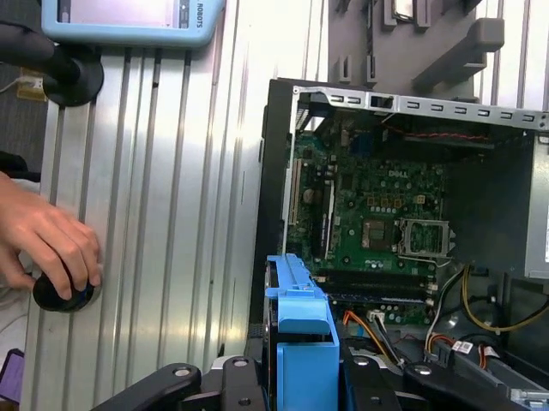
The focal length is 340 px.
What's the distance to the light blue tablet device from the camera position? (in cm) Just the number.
43.1

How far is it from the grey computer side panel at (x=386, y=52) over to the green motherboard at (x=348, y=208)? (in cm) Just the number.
22.5

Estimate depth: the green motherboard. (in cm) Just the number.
45.2

